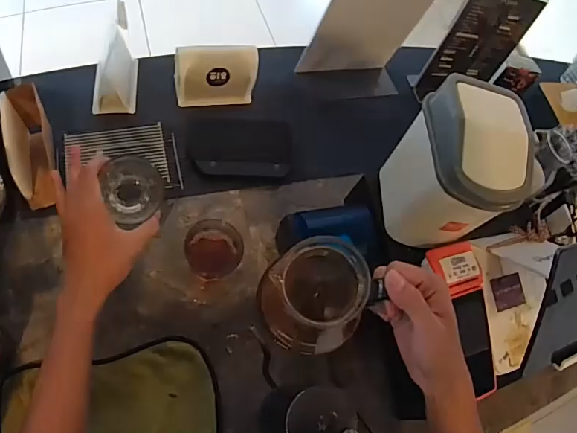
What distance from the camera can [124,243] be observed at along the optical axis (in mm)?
455

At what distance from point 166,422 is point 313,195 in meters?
0.420

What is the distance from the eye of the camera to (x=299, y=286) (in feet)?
1.700

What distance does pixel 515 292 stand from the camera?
0.657m

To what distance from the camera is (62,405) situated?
1.192 ft

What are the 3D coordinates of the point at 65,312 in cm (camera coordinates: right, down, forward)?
(-21.9, 9.7, 41.0)

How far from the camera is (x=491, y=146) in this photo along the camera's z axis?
0.487 m

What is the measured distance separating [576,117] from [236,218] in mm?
903

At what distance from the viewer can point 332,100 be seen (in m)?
0.874

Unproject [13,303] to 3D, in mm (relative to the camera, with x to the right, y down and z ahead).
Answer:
(-400, 130, 580)

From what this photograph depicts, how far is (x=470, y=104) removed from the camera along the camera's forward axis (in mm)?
483

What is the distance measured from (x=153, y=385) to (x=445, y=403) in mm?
388

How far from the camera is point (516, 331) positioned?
25.09 inches

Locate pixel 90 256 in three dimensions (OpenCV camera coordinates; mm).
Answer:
(-195, 40, 422)

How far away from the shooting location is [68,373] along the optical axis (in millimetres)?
381
